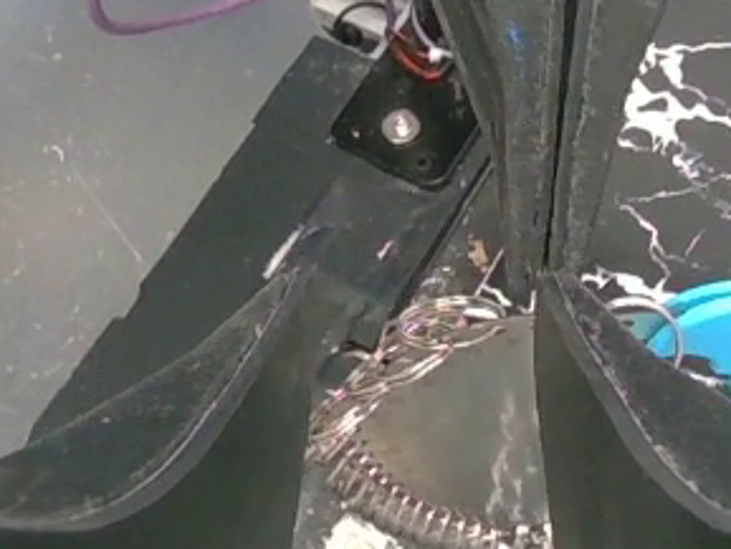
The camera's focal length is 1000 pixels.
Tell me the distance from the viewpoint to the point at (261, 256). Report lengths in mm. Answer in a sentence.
The depth of the point at (261, 256) is 507 mm.
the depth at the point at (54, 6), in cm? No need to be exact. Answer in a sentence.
Looking through the camera, the point at (54, 6) is about 59 cm away.
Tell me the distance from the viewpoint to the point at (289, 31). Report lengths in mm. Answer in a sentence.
From the viewpoint of this photo, the point at (289, 31) is 562 mm away.
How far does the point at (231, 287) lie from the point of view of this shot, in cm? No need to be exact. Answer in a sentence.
The point at (231, 287) has a depth from the camera of 50 cm.
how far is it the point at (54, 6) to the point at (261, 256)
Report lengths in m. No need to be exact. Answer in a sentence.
Measured point to point, the point at (54, 6) and the point at (261, 256) are 0.22 m apart.
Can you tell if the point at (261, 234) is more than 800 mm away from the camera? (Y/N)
N
